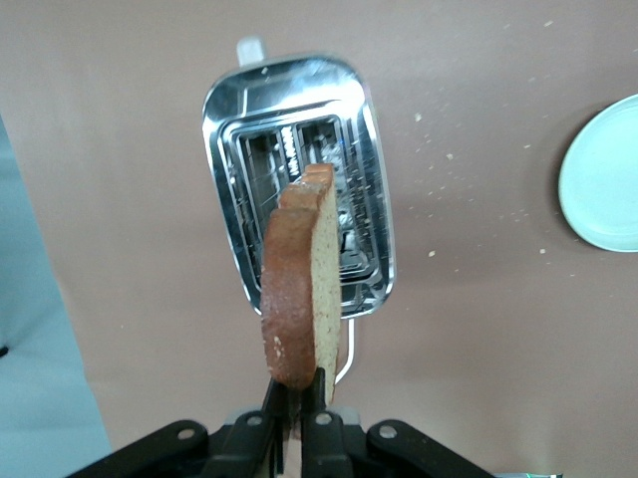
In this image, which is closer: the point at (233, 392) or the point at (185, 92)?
The point at (185, 92) sits closer.
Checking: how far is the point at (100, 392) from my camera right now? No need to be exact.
About 0.65 metres from the camera.
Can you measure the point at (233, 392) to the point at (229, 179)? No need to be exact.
Just about 0.42 metres.
